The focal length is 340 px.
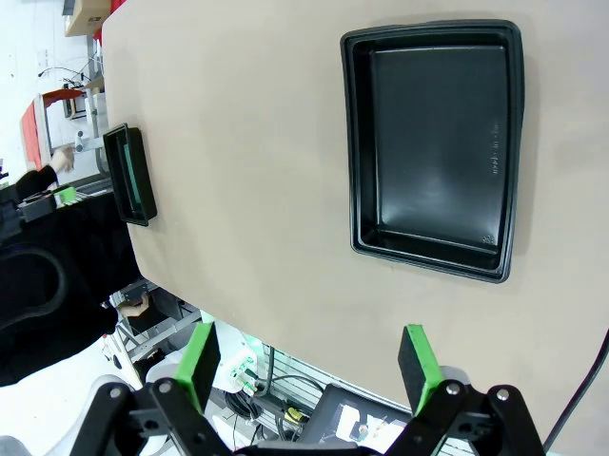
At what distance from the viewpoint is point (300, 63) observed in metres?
0.307

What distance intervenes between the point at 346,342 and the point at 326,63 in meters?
0.312

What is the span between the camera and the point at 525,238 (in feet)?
0.770

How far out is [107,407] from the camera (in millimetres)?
77

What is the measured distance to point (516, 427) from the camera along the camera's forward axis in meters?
0.067

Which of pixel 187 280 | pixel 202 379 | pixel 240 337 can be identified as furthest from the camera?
pixel 240 337

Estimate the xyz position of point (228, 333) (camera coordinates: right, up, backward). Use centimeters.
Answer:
(-18.1, -23.2, -77.9)

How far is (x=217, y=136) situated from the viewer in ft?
1.369

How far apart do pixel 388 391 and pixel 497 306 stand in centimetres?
18.8

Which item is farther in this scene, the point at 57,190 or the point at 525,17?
the point at 57,190

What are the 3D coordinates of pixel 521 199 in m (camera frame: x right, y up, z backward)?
(0.169, 0.029, -0.227)

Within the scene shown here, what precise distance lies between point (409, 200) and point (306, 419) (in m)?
0.657

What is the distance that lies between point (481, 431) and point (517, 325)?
0.228 meters

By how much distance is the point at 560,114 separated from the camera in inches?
7.32

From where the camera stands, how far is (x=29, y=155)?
150.7 centimetres

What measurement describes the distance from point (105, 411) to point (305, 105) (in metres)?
0.311

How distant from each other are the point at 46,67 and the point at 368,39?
3270 millimetres

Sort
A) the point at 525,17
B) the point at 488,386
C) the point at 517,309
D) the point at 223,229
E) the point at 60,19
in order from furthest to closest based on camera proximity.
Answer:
1. the point at 60,19
2. the point at 223,229
3. the point at 488,386
4. the point at 517,309
5. the point at 525,17

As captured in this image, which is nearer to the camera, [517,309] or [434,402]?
[434,402]

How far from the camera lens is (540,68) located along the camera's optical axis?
0.183 meters

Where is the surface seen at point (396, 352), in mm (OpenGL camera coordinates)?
(103, -130, -358)

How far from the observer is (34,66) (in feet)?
6.598
